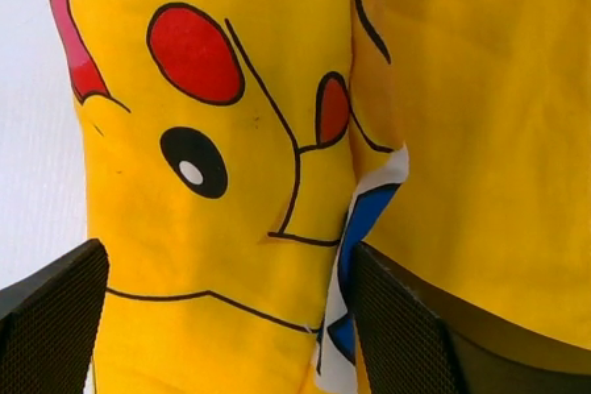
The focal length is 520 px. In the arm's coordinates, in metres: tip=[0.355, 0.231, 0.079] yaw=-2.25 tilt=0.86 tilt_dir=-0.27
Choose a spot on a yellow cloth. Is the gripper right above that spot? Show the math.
Yellow cloth: at (516, 33)
Where the gripper would land: (262, 236)
Offset right in the picture: about 0.076 m
Offset up in the picture: about 0.067 m
Picture right, in the arm's axes = (cos(yaw), sin(yaw)) = (cos(-2.25), sin(-2.25)) = (-0.628, -0.778)
Picture up, in the arm's axes = (-sin(yaw), cos(yaw)) = (0.778, -0.628)
Move = offset right * picture right + offset up * picture up = 0.076 * (-0.628, -0.778) + 0.067 * (0.778, -0.628) = (0.004, -0.101) m
New position = tip + move = (0.355, 0.231) + (0.004, -0.101) = (0.359, 0.130) m
Distance to move = sqrt(0.004^2 + (-0.101)^2) = 0.101 m
Lined up (within 0.02 m)? 0.101 >= 0.02, so no
